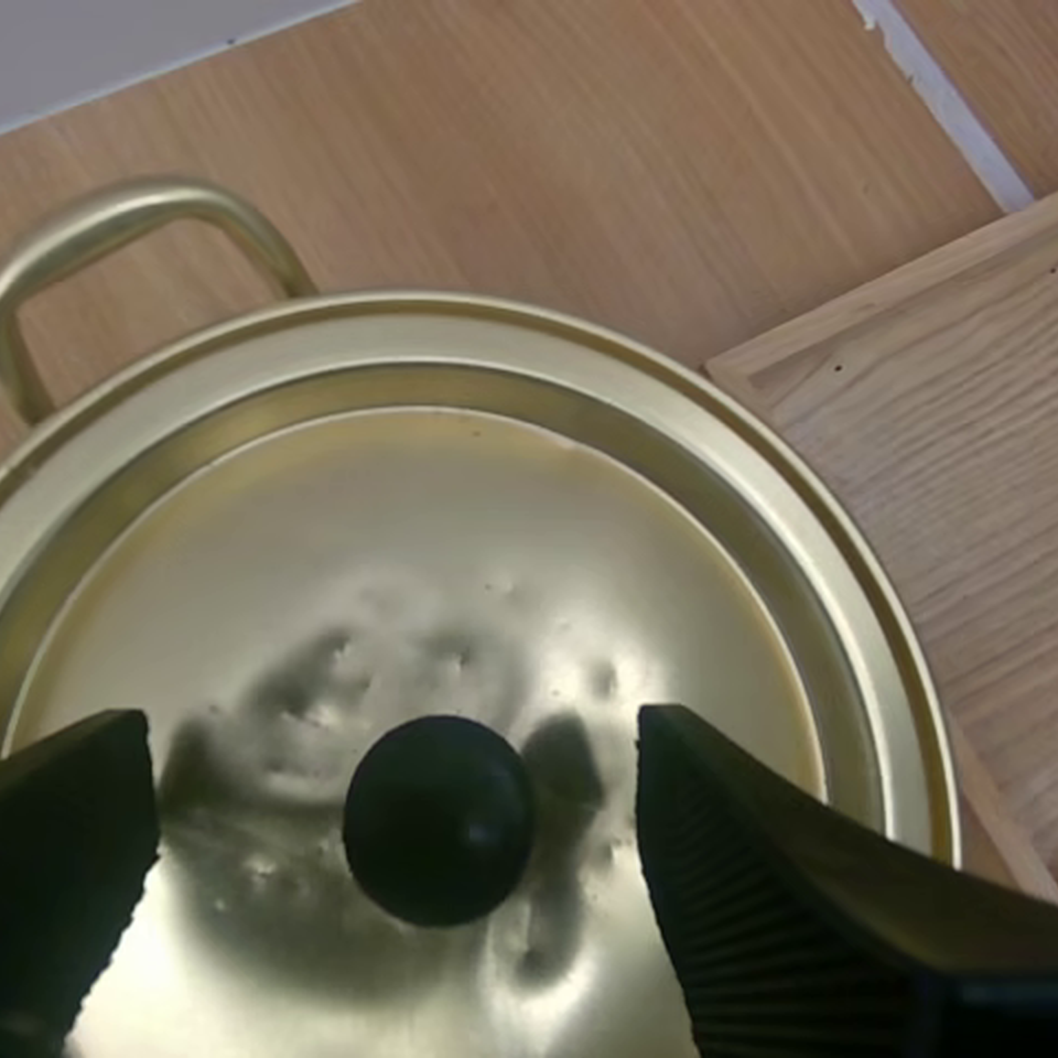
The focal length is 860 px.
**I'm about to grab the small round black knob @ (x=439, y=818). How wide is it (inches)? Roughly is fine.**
1 in

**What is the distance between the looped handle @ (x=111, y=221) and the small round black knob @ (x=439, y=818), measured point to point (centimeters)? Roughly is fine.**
10 cm

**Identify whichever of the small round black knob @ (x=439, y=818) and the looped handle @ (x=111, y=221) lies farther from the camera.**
the looped handle

